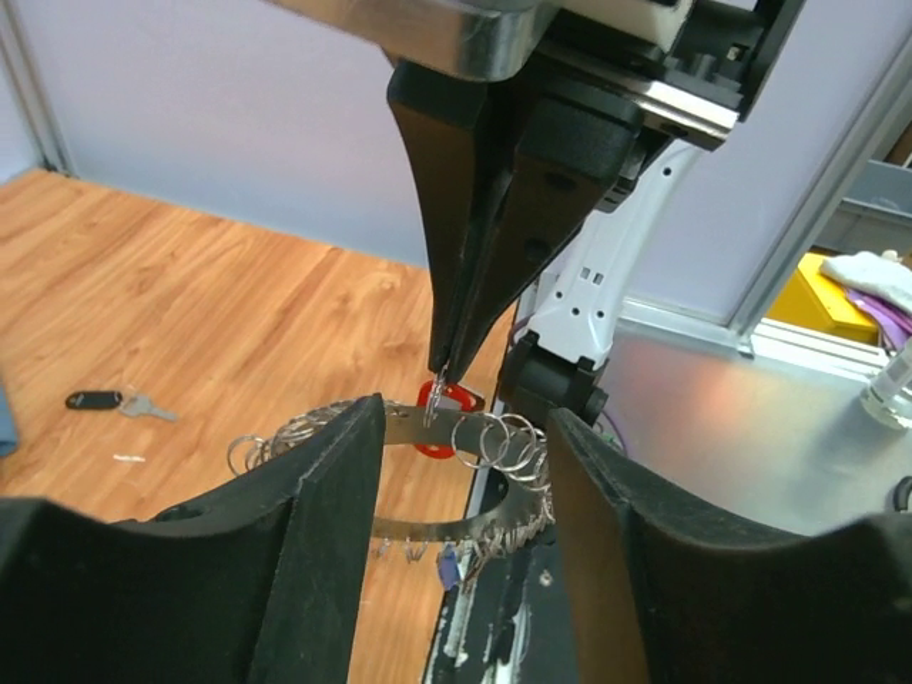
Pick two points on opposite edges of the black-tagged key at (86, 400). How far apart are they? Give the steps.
True size ≈ 4.9 cm
Edge pixels: (66, 400), (121, 400)
Size in pixels = 121 - 66 = 55 px
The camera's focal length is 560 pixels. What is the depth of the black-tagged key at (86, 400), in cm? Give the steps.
Distance from the camera = focal length × true size / size in pixels = 560 × 4.9 / 55 = 49.9 cm
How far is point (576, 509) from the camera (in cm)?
10.5
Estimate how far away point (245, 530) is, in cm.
6.3
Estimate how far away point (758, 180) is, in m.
0.64
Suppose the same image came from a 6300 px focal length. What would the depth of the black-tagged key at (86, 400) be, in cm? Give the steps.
Distance from the camera = focal length × true size / size in pixels = 6300 × 4.9 / 55 = 561.3 cm
